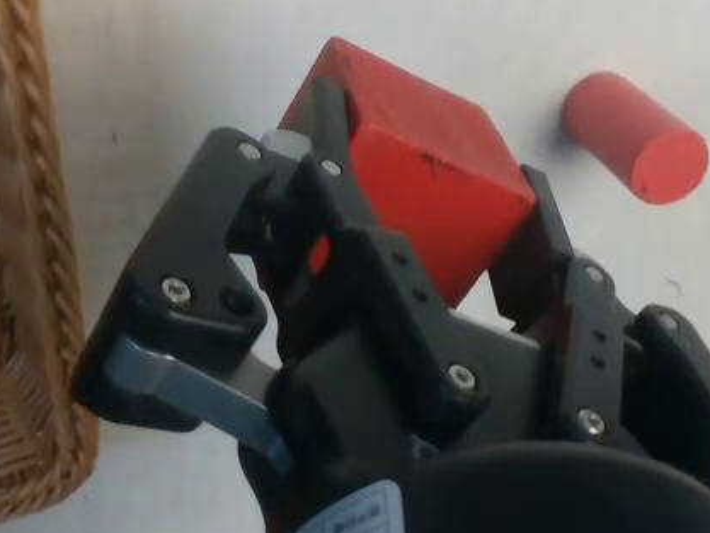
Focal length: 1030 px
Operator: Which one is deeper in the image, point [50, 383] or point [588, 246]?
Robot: point [588, 246]
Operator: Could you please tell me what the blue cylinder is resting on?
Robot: The cylinder is red, and it's on a whitish surface.
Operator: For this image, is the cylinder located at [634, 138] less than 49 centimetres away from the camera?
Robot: yes
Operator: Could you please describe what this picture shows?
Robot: A black robotic gripper holds a red block above a pale surface, with a red cylinder lying to the right and part of a woven basket visible on the left.
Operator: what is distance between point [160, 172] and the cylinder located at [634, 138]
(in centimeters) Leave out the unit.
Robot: 17
